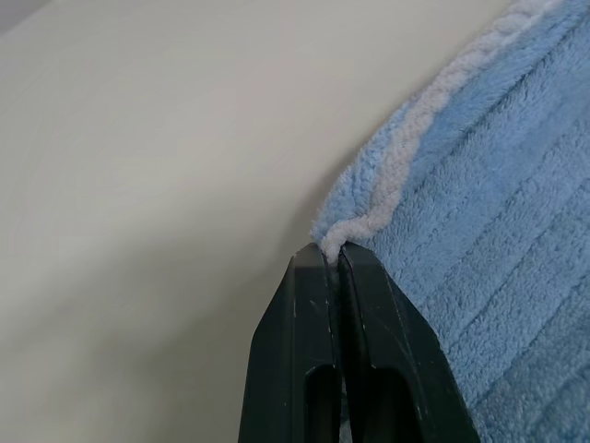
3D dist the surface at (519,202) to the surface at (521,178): 0.8 centimeters
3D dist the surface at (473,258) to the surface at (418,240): 1.5 centimeters
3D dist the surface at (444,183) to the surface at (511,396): 5.5 centimeters
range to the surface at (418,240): 9.9 centimeters
